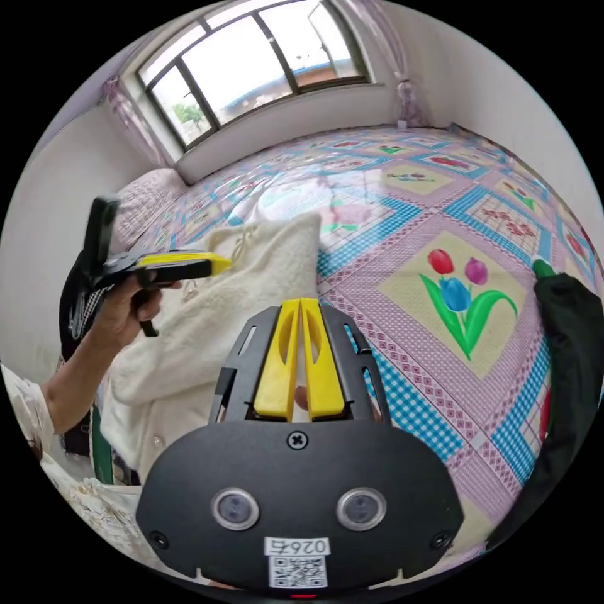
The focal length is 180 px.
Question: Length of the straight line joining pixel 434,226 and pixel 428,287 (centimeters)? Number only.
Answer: 13.2

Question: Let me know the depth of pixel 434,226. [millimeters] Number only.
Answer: 227

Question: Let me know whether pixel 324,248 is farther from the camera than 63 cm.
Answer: no

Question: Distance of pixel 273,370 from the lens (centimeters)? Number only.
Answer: 7.5

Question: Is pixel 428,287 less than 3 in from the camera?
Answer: no

